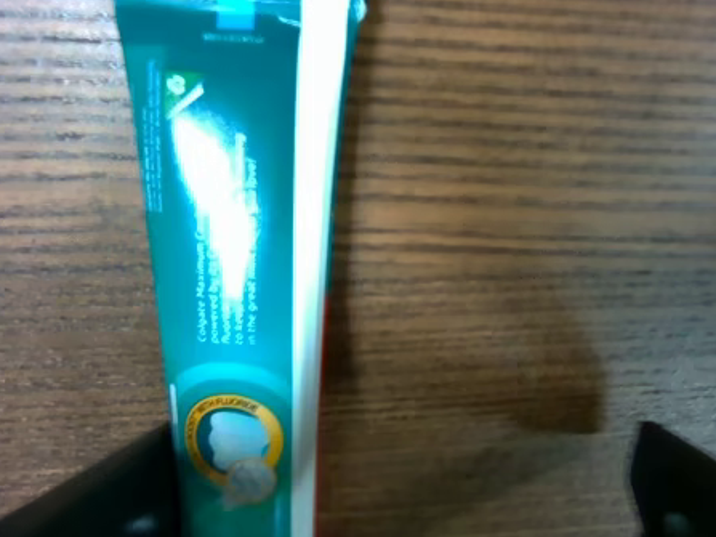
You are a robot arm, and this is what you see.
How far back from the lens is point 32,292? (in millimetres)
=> roughly 92 mm
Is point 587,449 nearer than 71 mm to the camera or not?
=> no
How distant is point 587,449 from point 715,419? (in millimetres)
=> roughly 27 mm
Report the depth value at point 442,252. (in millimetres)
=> roughly 88 mm
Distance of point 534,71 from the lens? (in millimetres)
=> roughly 78 mm
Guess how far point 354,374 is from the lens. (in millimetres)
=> roughly 96 mm
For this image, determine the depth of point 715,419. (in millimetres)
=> roughly 97 mm
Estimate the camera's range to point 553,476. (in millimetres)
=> roughly 103 mm
